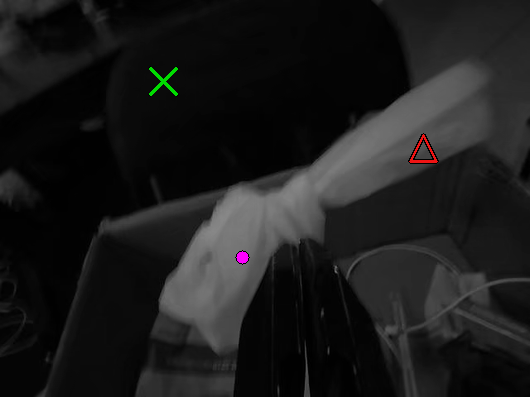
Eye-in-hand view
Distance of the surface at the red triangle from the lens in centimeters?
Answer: Maybe 12.0 cm.
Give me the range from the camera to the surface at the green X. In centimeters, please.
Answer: The camera is 41.6 cm from the surface at the green X.
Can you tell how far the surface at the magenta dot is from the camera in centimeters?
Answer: That's 11.4 cm.
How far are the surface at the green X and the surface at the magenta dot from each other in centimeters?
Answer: They're about 36.5 cm apart.
